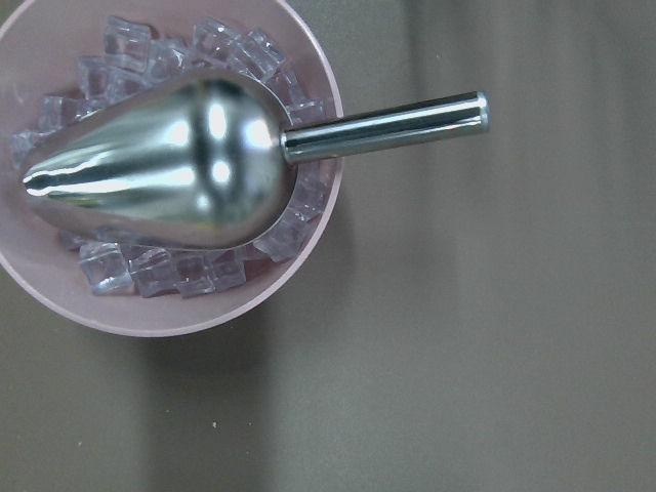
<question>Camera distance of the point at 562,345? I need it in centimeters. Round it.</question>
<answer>I'd say 33 centimeters.</answer>
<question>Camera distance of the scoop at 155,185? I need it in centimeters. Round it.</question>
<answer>I'd say 23 centimeters.</answer>
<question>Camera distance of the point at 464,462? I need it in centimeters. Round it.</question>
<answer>I'd say 33 centimeters.</answer>
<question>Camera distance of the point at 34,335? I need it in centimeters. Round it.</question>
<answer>I'd say 34 centimeters.</answer>
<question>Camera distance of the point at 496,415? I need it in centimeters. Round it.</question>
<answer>I'd say 33 centimeters.</answer>
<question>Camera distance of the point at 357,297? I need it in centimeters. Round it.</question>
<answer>I'd say 34 centimeters.</answer>
